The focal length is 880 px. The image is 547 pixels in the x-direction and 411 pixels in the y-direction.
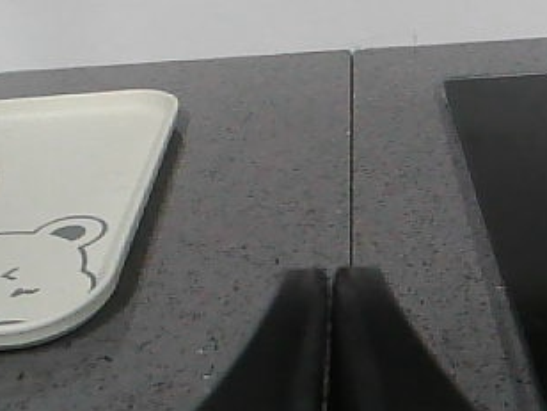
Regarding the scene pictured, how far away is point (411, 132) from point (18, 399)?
27.2cm

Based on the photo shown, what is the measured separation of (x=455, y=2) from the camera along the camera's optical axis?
25.54 inches

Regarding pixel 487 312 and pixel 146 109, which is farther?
pixel 146 109

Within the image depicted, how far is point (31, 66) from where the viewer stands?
697 mm

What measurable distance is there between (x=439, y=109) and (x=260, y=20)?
189 millimetres

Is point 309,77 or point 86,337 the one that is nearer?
point 86,337

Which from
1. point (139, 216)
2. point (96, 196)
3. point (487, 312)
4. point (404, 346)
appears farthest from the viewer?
point (96, 196)

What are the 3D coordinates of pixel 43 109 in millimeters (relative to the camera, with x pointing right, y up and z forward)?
(-149, 63, 583)

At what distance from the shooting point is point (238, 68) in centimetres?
65.2

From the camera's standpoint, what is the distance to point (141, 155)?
0.509 meters

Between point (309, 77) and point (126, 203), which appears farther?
point (309, 77)

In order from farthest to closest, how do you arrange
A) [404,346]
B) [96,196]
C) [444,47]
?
1. [444,47]
2. [96,196]
3. [404,346]

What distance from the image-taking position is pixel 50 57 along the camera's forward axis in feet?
2.273

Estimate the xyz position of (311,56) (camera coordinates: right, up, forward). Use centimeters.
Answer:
(2.9, 11.4, 66.2)

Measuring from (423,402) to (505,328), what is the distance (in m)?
0.254

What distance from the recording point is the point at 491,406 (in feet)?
0.954

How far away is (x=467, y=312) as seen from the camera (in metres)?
0.339

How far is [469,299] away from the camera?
346 millimetres

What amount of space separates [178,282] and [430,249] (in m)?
0.109

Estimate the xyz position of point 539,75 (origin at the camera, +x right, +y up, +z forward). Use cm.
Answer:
(17.3, 8.4, 56.1)

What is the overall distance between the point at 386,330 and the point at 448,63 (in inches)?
21.44

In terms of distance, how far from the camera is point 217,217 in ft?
1.422
